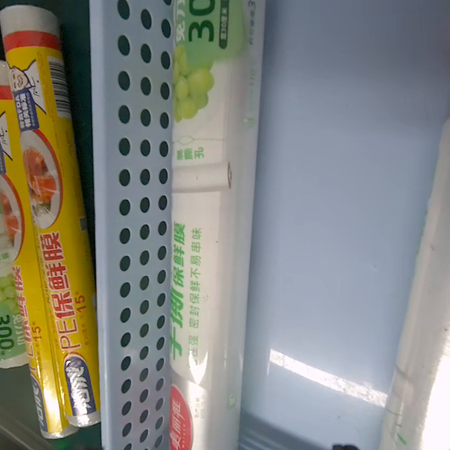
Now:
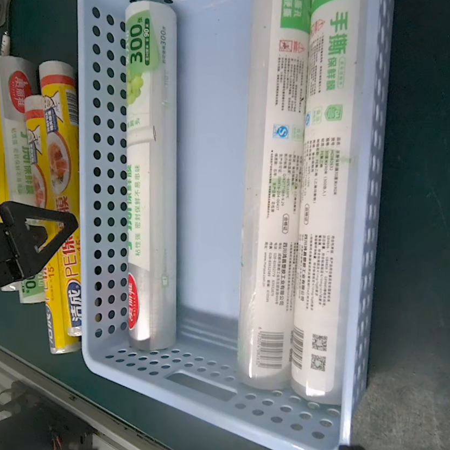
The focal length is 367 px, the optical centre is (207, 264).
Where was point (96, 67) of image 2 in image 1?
[123, 45]
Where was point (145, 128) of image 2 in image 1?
[214, 166]
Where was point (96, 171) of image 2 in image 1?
[123, 235]
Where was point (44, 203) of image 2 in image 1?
[20, 235]
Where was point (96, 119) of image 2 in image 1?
[123, 144]
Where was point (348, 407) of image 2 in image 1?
out of view
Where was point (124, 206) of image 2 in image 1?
[163, 277]
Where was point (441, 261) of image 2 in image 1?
out of view
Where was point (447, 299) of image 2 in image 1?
out of view
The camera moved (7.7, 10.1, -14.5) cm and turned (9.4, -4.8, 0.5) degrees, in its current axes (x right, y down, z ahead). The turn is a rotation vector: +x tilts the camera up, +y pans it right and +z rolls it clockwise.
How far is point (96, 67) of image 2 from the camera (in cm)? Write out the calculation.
Match in image 1: (123, 45)
Lens distortion: small, but non-square pixels can throw off triangulation
Estimated depth ≈ 33.7 cm
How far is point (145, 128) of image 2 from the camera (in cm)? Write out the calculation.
Match in image 1: (214, 166)
Lens distortion: small, but non-square pixels can throw off triangulation
Estimated depth ≈ 33.7 cm
